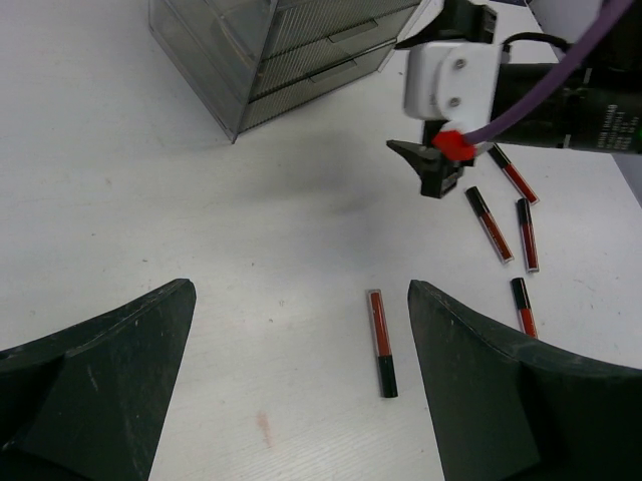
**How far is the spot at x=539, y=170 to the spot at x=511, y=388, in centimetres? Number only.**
60.9

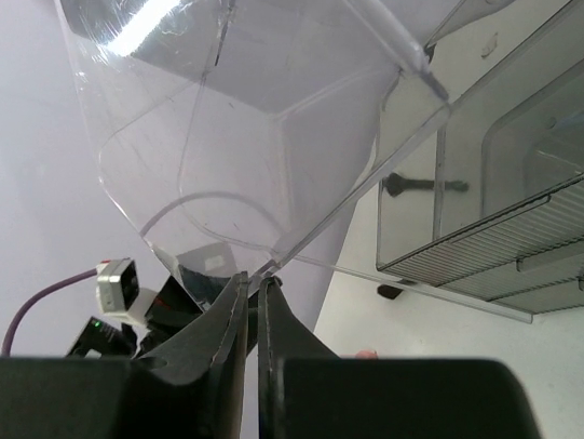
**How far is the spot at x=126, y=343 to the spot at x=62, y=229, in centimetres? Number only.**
40.4

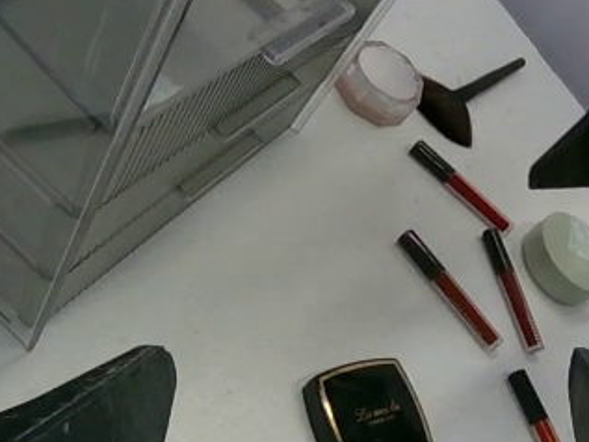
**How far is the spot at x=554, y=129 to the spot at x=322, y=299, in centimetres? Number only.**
37.6

